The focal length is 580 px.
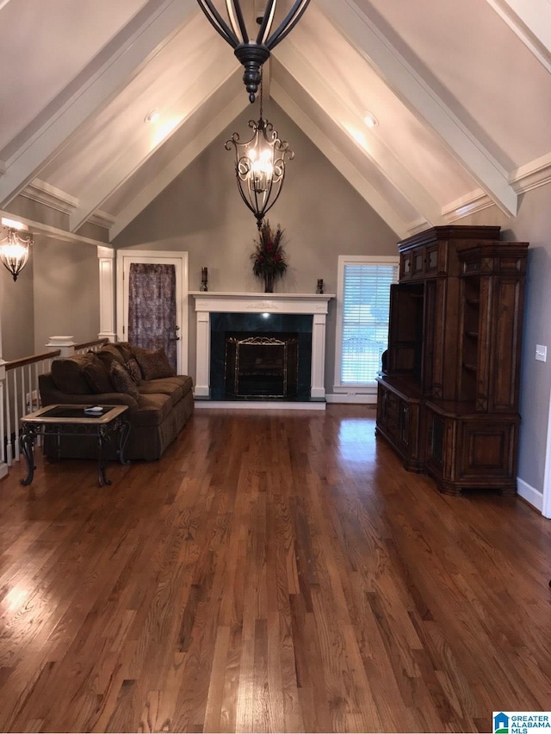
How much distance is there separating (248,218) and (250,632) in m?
6.91

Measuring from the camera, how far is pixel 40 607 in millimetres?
2953

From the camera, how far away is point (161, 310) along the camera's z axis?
880 cm

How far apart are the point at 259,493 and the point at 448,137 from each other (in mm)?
3375

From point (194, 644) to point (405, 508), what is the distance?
231cm

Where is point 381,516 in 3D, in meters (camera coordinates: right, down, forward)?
(0.80, 1.13, 4.35)

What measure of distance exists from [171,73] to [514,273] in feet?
12.9

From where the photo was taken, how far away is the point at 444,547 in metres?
3.81

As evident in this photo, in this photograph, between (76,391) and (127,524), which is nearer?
(127,524)

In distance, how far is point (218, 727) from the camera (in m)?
2.15

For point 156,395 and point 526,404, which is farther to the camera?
point 156,395

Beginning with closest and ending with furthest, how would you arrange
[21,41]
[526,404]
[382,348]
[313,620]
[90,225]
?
[313,620]
[21,41]
[526,404]
[90,225]
[382,348]

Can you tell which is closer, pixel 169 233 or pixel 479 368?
pixel 479 368

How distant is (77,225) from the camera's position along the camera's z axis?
6.91m

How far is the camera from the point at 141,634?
2.74 metres

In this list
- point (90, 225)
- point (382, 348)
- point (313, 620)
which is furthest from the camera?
point (382, 348)

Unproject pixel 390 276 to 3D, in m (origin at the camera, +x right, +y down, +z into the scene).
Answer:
(1.78, -1.40, 8.92)

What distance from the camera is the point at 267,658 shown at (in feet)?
8.45

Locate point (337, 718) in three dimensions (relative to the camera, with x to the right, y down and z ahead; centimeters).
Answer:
(24, 135, 221)

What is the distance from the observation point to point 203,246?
8.73 m

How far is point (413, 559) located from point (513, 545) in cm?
77

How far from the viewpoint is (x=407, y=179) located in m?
6.73

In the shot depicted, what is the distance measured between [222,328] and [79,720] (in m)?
6.74
